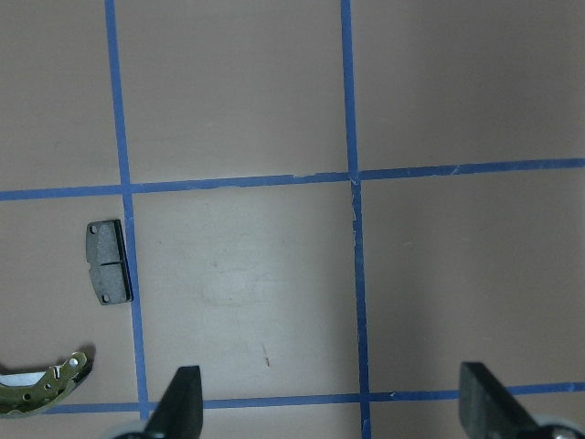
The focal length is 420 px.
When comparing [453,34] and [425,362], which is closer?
[453,34]

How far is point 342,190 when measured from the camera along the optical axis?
0.44m

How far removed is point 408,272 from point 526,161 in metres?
0.17

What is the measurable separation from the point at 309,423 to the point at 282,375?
0.203 ft

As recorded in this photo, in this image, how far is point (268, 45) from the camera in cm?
43.4

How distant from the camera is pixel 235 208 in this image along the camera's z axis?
0.45m

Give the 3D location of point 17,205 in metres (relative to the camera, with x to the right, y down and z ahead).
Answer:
(-0.297, -0.017, 0.453)

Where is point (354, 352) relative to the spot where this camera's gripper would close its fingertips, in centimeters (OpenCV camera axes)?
(5.1, 8.4, 29.6)

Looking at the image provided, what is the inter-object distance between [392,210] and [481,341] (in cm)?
17.0

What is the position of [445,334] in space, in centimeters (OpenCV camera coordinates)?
(16.1, 12.1, 45.3)

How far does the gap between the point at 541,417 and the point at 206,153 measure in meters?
0.46

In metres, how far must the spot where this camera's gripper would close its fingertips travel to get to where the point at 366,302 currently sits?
0.30

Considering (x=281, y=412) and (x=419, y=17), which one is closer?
(x=419, y=17)

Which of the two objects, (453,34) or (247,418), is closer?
(453,34)

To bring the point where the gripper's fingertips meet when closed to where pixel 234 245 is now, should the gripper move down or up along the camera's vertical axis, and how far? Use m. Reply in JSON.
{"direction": "up", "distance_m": 0.032}

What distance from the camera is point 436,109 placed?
0.43 meters

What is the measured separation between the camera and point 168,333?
18.12 inches

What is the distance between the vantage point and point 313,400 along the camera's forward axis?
0.46 m

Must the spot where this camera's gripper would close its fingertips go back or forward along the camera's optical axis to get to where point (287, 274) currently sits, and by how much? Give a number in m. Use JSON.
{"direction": "forward", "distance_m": 0.292}

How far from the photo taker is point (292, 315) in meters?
0.46

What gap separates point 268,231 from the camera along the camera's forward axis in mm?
449

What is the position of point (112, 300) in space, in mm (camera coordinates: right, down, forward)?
(-193, 84, 448)

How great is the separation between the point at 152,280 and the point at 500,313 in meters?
0.37

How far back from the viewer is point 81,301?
459 millimetres

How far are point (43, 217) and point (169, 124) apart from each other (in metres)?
0.17
